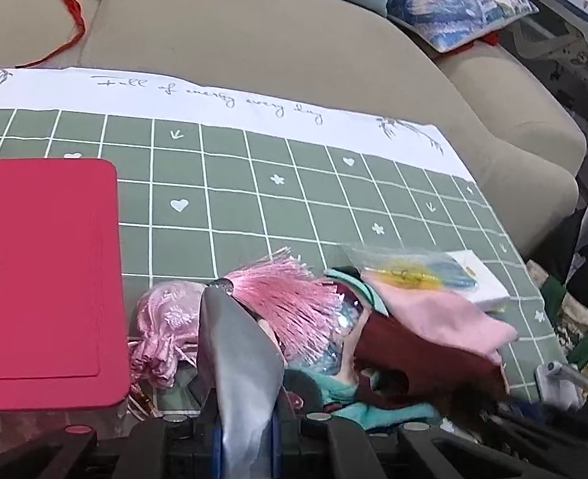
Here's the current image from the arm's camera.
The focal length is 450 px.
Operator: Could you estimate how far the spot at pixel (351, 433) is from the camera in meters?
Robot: 0.09 metres.
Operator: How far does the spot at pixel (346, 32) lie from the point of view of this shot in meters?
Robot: 0.77 metres.
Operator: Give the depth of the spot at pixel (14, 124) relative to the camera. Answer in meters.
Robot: 0.34 metres.
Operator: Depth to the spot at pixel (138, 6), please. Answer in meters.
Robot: 0.58 metres.
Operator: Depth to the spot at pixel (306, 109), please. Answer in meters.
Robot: 0.52 metres.
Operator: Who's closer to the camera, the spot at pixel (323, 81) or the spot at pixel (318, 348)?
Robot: The spot at pixel (318, 348).
